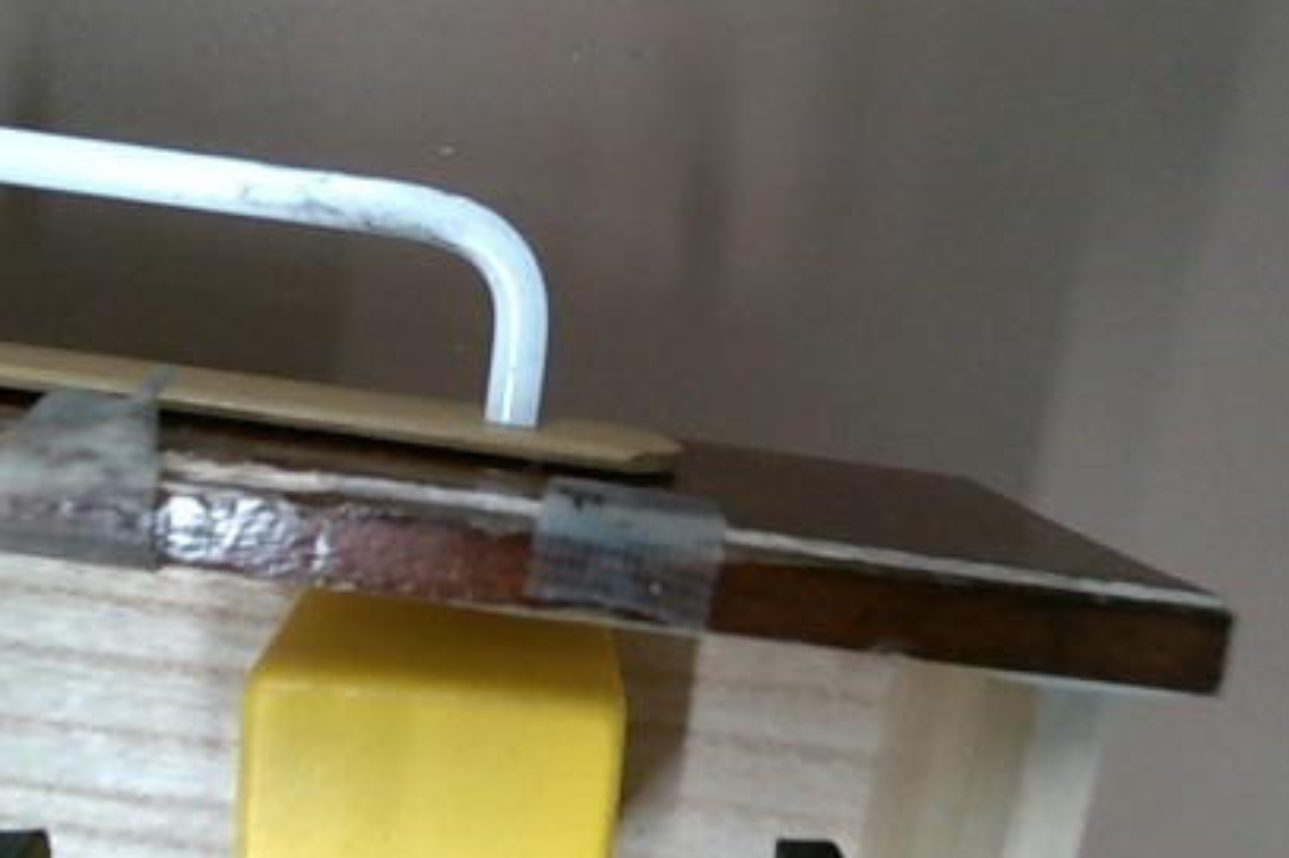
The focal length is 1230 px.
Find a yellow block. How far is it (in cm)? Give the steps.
Pixel: (429, 815)
Edges: (238, 801), (613, 839)
Span in pixels = sqrt((613 - 238)^2 + (839 - 801)^2) = 377 px
Physical span ≈ 4.8 cm
Depth = focal length * physical span / span in pixels = 1230 * 4.8 / 377 = 15.7 cm
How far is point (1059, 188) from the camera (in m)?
0.297
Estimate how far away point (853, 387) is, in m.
0.309
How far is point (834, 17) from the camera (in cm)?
29.1
